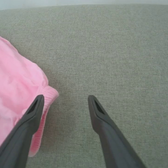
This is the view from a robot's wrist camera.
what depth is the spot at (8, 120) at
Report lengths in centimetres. 15.0
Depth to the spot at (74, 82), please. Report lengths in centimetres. 20.0
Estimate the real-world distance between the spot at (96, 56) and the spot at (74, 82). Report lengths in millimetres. 68
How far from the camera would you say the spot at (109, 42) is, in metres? 0.248
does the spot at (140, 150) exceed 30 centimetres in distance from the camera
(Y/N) N
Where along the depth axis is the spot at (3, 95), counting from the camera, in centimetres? 16.3
